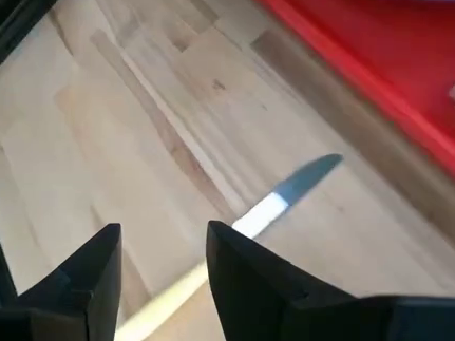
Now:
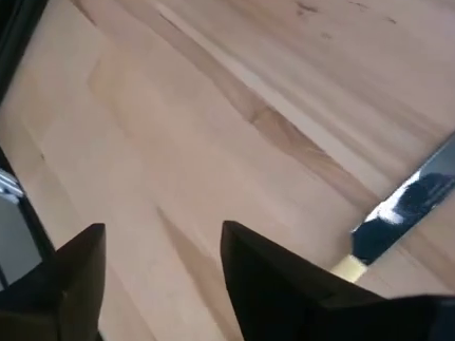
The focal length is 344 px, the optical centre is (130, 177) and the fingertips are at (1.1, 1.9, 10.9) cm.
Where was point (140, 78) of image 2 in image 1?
[99, 105]
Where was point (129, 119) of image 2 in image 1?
[83, 134]
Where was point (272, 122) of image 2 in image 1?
[184, 156]
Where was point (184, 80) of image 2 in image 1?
[131, 114]
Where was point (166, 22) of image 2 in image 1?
[127, 69]
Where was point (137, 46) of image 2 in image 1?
[102, 81]
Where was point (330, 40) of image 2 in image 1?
[230, 110]
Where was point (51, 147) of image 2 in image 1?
[10, 142]
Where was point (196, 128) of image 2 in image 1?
[133, 150]
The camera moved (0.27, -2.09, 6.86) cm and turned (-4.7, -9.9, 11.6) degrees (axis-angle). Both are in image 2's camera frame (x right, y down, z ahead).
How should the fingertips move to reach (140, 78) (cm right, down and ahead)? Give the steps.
Match in image 1: (99, 105)
Lens distortion: small
With the camera's turn undone = (99, 105) rotated by (4.7, 9.9, -11.6) degrees = (141, 77)
Shift in x = 141 - 140 = 1 px, too small to triangulate
Depth by eye: about 26.6 cm
Right of the camera = (x - centre x) * depth / focal length = (140 - 130) * 26.6 / 344 = 0.8 cm
Down from the camera = (y - centre y) * depth / focal length = (78 - 177) * 26.6 / 344 = -7.7 cm
From the fingertips = (right, down, depth) - fingertips = (0.8, -7.7, 26.6) - (1.1, 1.9, 10.9) = (-0.3, -9.6, 15.7) cm
Between the fingers? no
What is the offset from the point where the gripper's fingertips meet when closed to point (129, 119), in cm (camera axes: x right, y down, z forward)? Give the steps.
Match in image 1: (83, 134)
Lens distortion: small
With the camera's turn undone = (83, 134) rotated by (4.7, 9.9, -11.6) degrees = (132, 110)
Shift in y = 110 - 119 = -9 px, too small to triangulate
Depth by eye: about 27.3 cm
Right of the camera = (x - centre x) * depth / focal length = (129 - 130) * 27.3 / 344 = -0.1 cm
Down from the camera = (y - centre y) * depth / focal length = (119 - 177) * 27.3 / 344 = -4.6 cm
From the fingertips = (right, down, depth) - fingertips = (-0.1, -4.6, 27.3) - (1.1, 1.9, 10.9) = (-1.2, -6.5, 16.4) cm
Between the fingers? no
